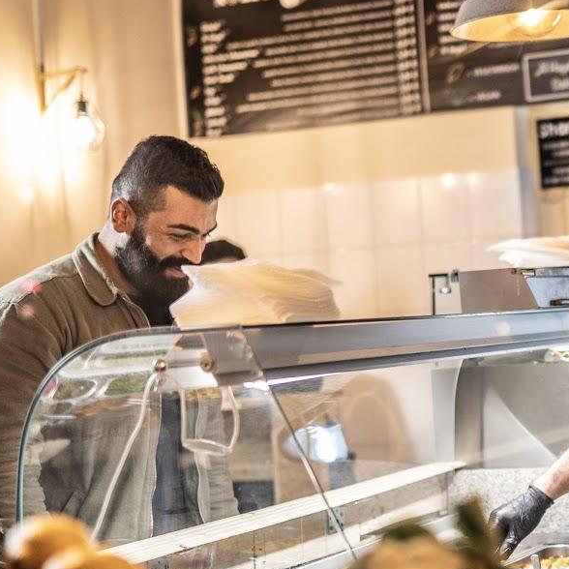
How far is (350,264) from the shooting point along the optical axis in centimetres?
674

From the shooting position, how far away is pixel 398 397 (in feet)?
9.45

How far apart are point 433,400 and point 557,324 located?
0.61 metres

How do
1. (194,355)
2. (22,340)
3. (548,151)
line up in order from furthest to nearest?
(548,151) > (22,340) > (194,355)

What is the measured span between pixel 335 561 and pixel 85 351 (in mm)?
788

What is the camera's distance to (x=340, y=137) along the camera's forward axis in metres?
6.70

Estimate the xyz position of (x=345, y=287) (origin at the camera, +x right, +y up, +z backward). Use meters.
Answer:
(0.30, -0.02, -6.73)

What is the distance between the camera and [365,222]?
22.0ft

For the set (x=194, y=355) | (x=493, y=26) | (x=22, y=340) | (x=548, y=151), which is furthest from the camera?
(x=548, y=151)

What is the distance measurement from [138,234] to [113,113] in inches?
133

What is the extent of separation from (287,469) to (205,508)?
208 millimetres

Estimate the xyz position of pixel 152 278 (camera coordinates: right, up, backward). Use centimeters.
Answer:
(-32, 2, -337)

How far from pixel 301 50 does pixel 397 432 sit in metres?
3.84

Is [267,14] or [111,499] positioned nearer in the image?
[111,499]

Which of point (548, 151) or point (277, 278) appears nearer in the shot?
point (277, 278)

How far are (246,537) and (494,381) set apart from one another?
1.11 m

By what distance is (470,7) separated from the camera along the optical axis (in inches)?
133

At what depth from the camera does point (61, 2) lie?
6.34 metres

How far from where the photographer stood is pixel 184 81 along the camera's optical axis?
6982 mm

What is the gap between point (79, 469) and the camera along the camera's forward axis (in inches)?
90.8

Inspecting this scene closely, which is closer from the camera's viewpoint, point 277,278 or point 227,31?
point 277,278

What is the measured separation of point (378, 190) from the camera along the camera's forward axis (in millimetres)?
6662

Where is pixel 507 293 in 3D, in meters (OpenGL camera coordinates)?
(0.59, -0.02, -3.65)
